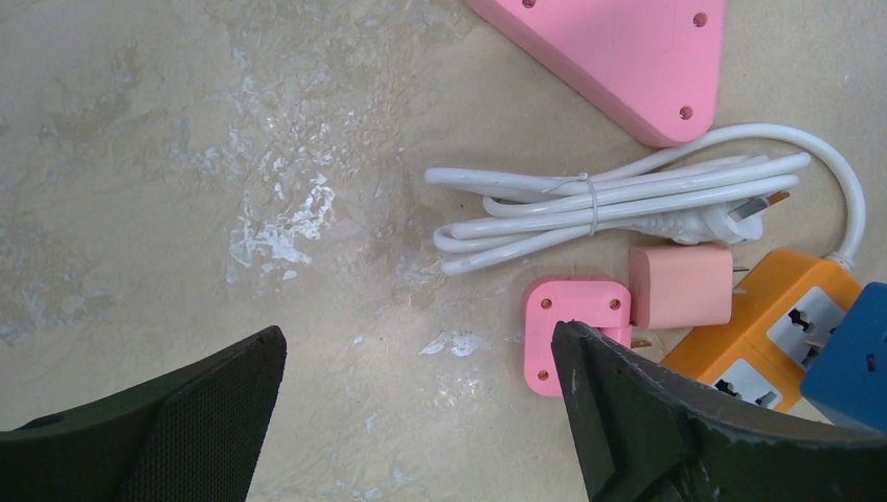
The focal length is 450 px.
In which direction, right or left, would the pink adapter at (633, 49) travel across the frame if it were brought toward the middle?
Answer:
Left
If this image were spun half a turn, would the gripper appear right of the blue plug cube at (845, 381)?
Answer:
Yes
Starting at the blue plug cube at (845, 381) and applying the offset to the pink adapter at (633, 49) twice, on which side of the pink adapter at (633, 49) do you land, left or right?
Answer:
Left
